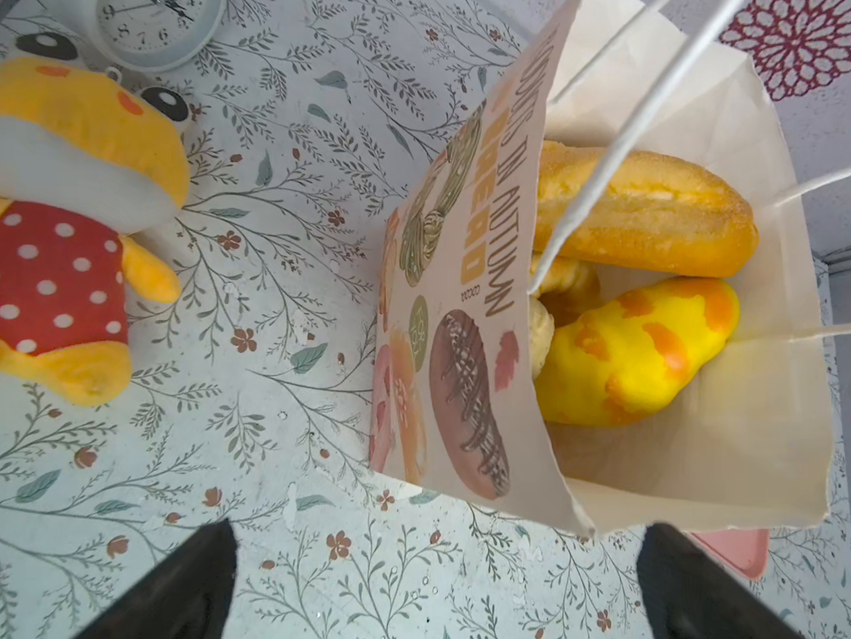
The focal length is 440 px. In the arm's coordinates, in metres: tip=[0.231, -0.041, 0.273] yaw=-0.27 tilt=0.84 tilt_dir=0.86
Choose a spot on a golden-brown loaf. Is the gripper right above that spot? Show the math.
Golden-brown loaf: pixel (671, 221)
Where the gripper would land: (277, 466)
Error right in the image ≈ 0.143 m
Error up in the image ≈ 0.113 m
Image right, in the arm's axes = (cos(yaw), sin(yaw)) = (cos(-0.27), sin(-0.27)) = (0.964, -0.267)
Image up, in the arm's axes = (-sin(yaw), cos(yaw)) = (0.267, 0.964)
Move = error right × image right + error up × image up = 0.143 × (0.964, -0.267) + 0.113 × (0.267, 0.964) = (0.168, 0.071) m
Goal = tip + move = (0.231, -0.041) + (0.168, 0.071) = (0.399, 0.030) m
Length of the move = √(0.168² + 0.071²) = 0.182 m
Lined up (within 0.02 m)? 0.182 ≥ 0.02, so no
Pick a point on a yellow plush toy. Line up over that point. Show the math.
Yellow plush toy: pixel (72, 148)
Where the gripper would land: (277, 466)
Error right in the image ≈ -0.132 m
Error up in the image ≈ 0.167 m
Image right, in the arm's axes = (cos(yaw), sin(yaw)) = (cos(-0.27), sin(-0.27)) = (0.964, -0.267)
Image up, in the arm's axes = (-sin(yaw), cos(yaw)) = (0.267, 0.964)
Move = error right × image right + error up × image up = -0.132 × (0.964, -0.267) + 0.167 × (0.267, 0.964) = (-0.083, 0.196) m
Goal = tip + move = (0.231, -0.041) + (-0.083, 0.196) = (0.148, 0.155) m
Length of the move = √((-0.083)² + 0.196²) = 0.213 m
Lined up before the move (within 0.02 m)? 0.213 ≥ 0.02, so no
